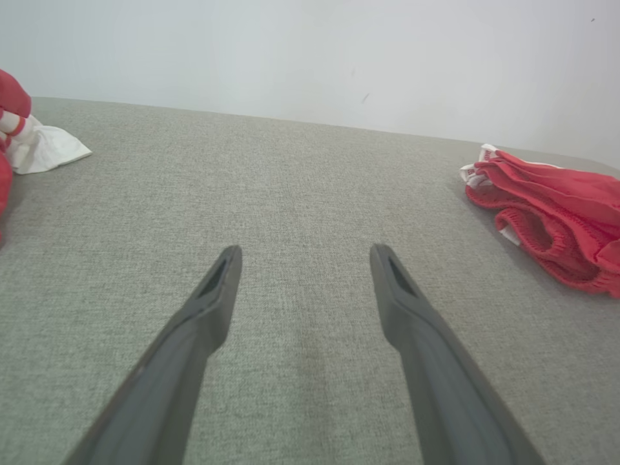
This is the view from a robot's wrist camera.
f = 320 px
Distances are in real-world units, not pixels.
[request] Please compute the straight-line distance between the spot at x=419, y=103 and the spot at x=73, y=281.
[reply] The spot at x=73, y=281 lies at a distance from the spot at x=419, y=103 of about 0.609 metres.
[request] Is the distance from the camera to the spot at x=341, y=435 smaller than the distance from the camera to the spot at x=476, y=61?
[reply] Yep
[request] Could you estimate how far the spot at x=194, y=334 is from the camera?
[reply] The spot at x=194, y=334 is at a depth of 0.071 metres.
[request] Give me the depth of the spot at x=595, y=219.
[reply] In this image, the depth of the spot at x=595, y=219 is roughly 0.217 metres.
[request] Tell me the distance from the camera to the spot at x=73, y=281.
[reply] Along the camera's viewing axis, the spot at x=73, y=281 is 0.154 metres out.
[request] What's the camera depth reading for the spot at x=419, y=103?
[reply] The distance between the lens and the spot at x=419, y=103 is 0.592 metres.
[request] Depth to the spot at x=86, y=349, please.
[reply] The distance from the camera to the spot at x=86, y=349 is 0.133 metres.
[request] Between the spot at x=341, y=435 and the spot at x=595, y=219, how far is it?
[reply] The spot at x=595, y=219 and the spot at x=341, y=435 are 0.230 metres apart.
